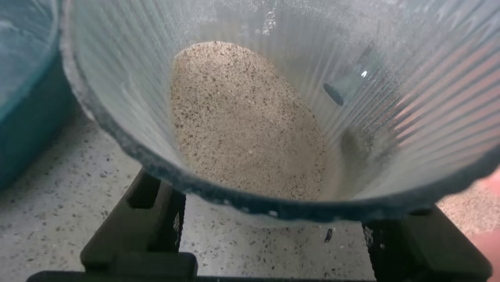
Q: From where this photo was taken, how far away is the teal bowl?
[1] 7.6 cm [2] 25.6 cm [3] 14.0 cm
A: 3
